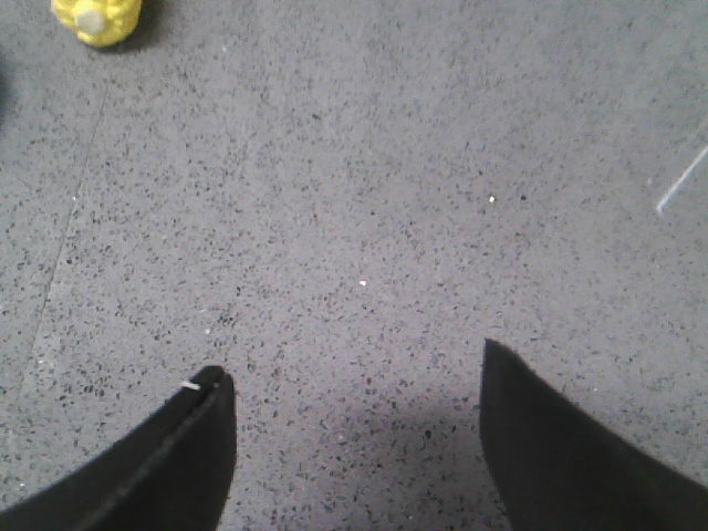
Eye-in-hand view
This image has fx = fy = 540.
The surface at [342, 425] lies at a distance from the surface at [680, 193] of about two hundred twenty-five millimetres.
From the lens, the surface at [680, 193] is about three hundred three millimetres away.
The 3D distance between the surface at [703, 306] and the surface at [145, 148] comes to three hundred millimetres.
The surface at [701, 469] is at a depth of two hundred thirty-two millimetres.
